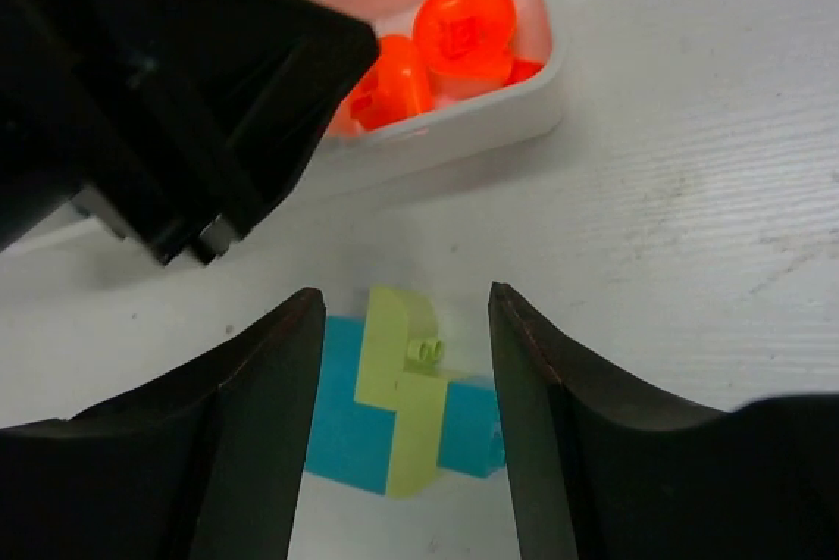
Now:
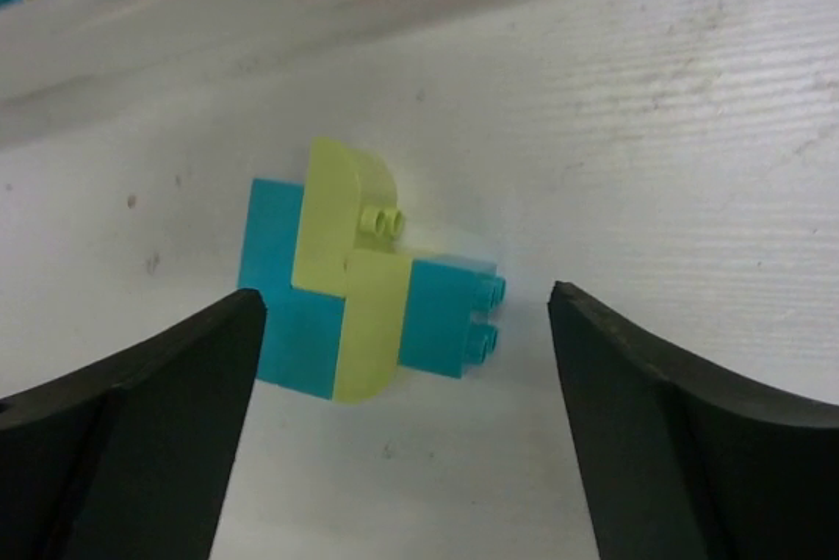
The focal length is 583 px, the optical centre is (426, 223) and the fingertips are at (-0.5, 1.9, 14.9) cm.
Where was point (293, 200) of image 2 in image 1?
[356, 334]
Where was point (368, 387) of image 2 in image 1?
[414, 485]
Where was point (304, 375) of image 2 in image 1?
[366, 475]
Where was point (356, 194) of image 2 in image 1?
[404, 329]
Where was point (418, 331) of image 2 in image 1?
[452, 438]
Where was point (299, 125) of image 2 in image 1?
[361, 272]
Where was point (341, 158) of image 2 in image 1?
[393, 302]
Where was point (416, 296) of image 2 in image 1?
[450, 410]
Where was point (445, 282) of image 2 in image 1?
[473, 399]
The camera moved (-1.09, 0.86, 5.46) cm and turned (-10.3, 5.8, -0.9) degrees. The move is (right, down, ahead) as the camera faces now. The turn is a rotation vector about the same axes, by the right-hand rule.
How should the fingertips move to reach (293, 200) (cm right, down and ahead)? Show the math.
Same point in image 1: (356, 334)
Lens distortion: small
With the camera's turn undone = (356, 334) rotated by (10.3, -5.8, 0.9) degrees = (296, 227)
Disparity in y = 227 - 200 = 27 px
Pixels from centre = 227 - 223 = 4 px
Depth = (focal length * move down - pixels from centre * move ahead) / disparity = (583 * 0.86 - 4 * 5.46) / 27 = (501.38 - 21.84) / 27 = 479.54 / 27 = 17.8 cm
Right of the camera = (x - centre x) * depth / focal length = (293 - 426) * 17.8 / 583 = -4.1 cm
Down from the camera = (y - centre y) * depth / focal length = (200 - 223) * 17.8 / 583 = -0.7 cm
From the fingertips = (right, down, depth) - fingertips = (-4.1, -0.7, 17.8) - (-0.5, 1.9, 14.9) = (-3.6, -2.6, 2.9) cm
Would the fingertips close on that exact spot? no
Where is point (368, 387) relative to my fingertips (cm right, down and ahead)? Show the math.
Same point in image 1: (414, 485)
Lens distortion: small, but the shift is too small to rely on once the turn is undone
Depth by eye ≈ 17.2 cm
Right of the camera = (x - centre x) * depth / focal length = (368 - 426) * 17.2 / 583 = -1.7 cm
Down from the camera = (y - centre y) * depth / focal length = (387 - 223) * 17.2 / 583 = 4.8 cm
From the fingertips = (right, down, depth) - fingertips = (-1.7, 4.8, 17.2) - (-0.5, 1.9, 14.9) = (-1.2, 2.9, 2.3) cm
Would the fingertips close on that exact spot? no
